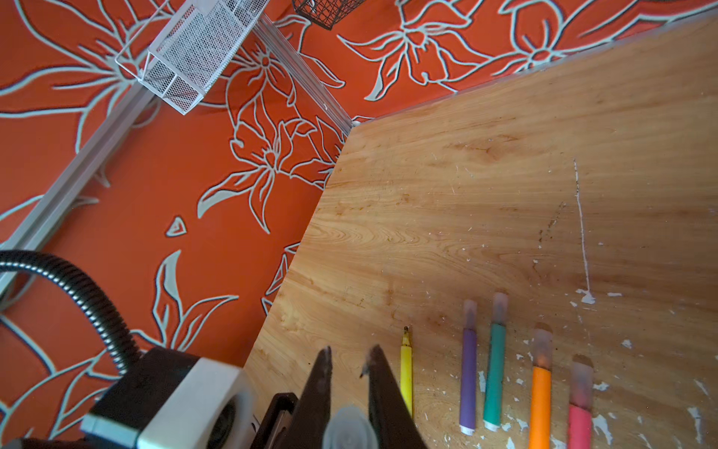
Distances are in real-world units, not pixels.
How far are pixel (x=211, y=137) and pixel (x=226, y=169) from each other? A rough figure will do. 7 cm
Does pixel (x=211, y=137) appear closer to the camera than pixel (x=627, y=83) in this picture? Nope
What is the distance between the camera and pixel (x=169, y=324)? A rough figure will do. 52 cm
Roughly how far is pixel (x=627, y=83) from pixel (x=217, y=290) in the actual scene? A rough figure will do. 79 cm
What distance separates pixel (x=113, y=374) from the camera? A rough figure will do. 46 cm
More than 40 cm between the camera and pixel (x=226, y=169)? Yep
